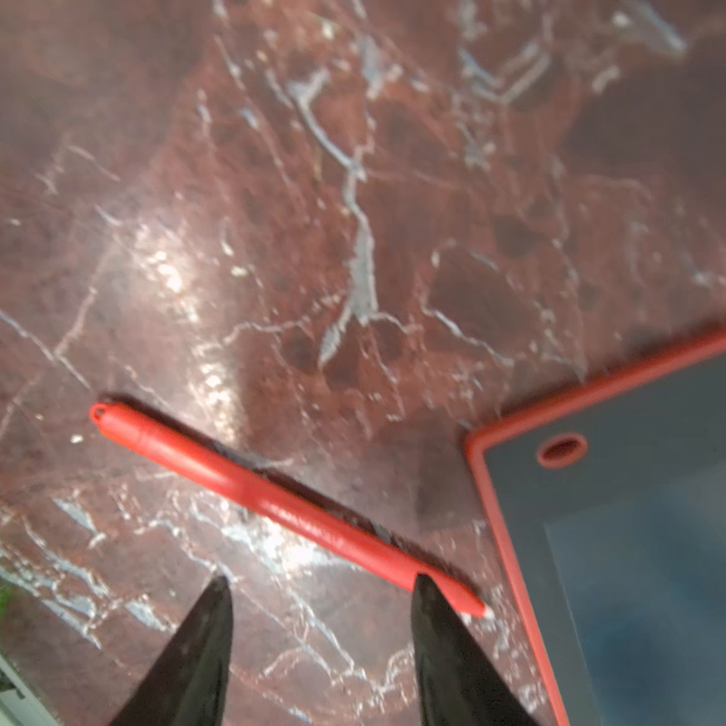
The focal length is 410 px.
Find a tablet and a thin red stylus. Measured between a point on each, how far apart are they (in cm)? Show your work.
Tablet: pixel (690, 492), depth ≈ 9.9 cm
Thin red stylus: pixel (129, 427), depth ≈ 9.6 cm
Difference across the image ≈ 13.6 cm
Depth difference = 9.9 - 9.6 = 0.3 cm
Total distance = √(difference across the image² + depth difference²) = √(13.6² + 0.3²) = 13.6 cm
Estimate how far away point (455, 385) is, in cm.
9.4
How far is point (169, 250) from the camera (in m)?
0.09
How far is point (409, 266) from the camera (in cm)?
8.6
